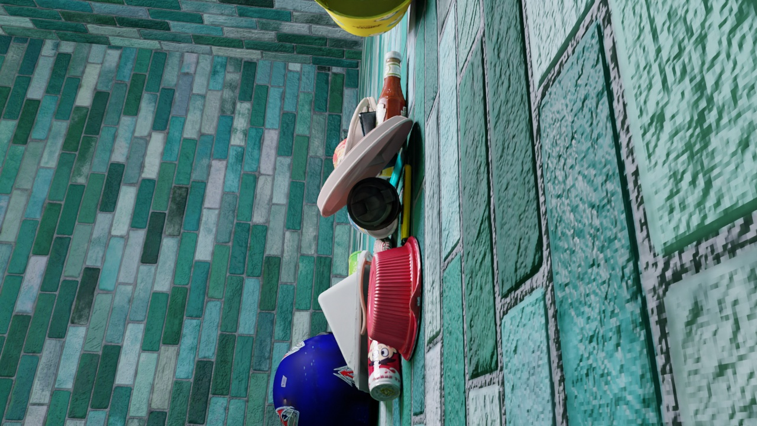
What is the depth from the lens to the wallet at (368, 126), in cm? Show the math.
Opposite edges: (362, 112), (393, 166)
Physical span parallel to the image plane ≈ 12.7 cm
Span in the image = √((393 − 362)² + (166 − 112)²) = 62 px
Focal length ≈ 540 px
Depth = focal length × physical span / span in the image = 540 × 12.7 / 62 = 110.6 cm
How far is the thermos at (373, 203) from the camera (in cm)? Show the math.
Opposite edges: (346, 203), (400, 203)
Physical span parallel to the image plane ≈ 9.7 cm
Span in the image = 400 − 346 = 54 px
Depth = focal length × physical span / span in the image = 540 × 9.7 / 54 = 97.0 cm
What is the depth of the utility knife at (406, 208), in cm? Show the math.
Opposite edges: (409, 164), (404, 242)
Physical span parallel to the image plane ≈ 13.4 cm
Span in the image = √((409 − 404)² + (242 − 164)²) = 78 px
Depth = focal length × physical span / span in the image = 540 × 13.4 / 78 = 92.8 cm
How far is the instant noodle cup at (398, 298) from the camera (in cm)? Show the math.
Opposite edges: (410, 236), (402, 356)
Physical span parallel to the image plane ≈ 18.8 cm
Span in the image = √((410 − 402)² + (356 − 236)²) = 120 px
Depth = focal length × physical span / span in the image = 540 × 18.8 / 120 = 84.6 cm
